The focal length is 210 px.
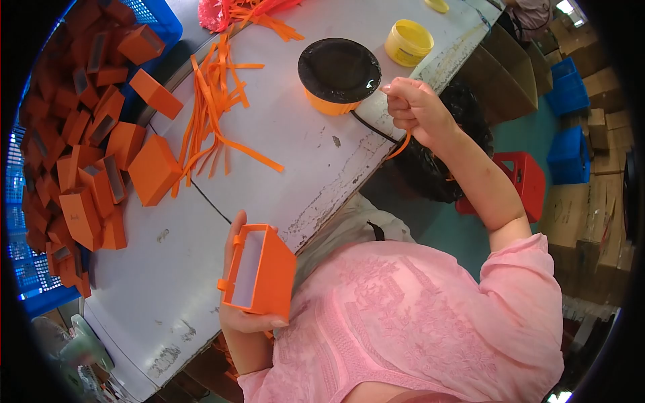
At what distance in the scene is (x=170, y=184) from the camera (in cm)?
28.1

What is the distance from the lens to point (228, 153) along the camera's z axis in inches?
11.98

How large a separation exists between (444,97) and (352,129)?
70.6 centimetres

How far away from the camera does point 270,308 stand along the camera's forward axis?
0.616 ft

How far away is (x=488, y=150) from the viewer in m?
0.665

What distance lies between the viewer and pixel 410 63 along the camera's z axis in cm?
30.8

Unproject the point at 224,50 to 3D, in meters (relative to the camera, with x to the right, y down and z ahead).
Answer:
(-0.197, -0.288, 0.299)

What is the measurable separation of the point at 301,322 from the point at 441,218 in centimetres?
112.9

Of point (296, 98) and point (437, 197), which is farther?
point (437, 197)

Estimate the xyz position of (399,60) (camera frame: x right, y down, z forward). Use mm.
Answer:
(143, -257, 311)

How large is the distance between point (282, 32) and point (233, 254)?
15.91 inches

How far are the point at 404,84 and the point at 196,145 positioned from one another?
1.084ft

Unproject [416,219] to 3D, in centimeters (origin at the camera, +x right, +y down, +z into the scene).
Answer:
(53.8, 13.8, 111.6)

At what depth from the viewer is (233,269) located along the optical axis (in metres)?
0.193

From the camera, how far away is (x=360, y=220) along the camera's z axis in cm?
44.2

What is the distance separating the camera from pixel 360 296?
0.757 ft

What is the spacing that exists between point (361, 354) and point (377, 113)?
0.348 metres

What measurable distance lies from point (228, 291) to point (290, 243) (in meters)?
0.144

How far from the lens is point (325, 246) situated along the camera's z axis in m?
0.429
